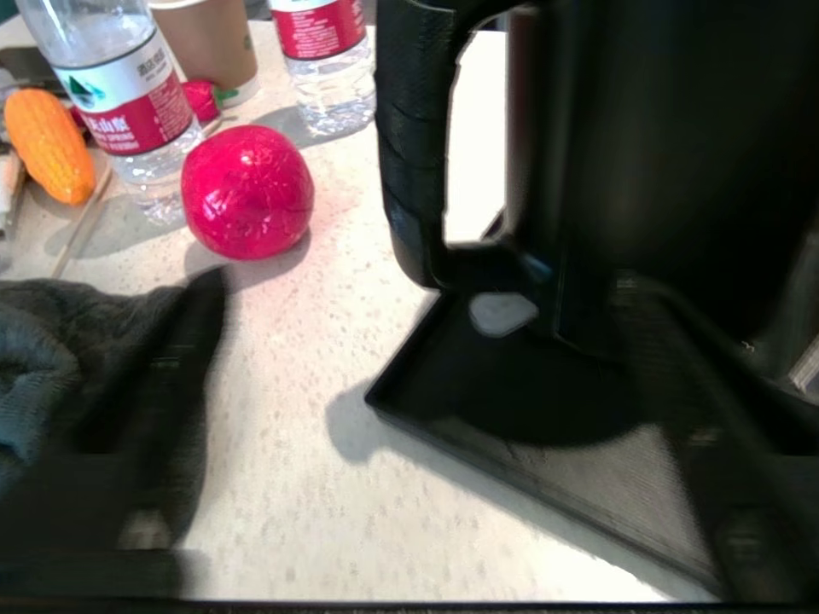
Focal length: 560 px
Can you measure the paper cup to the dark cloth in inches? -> 12.7
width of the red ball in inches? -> 3.0
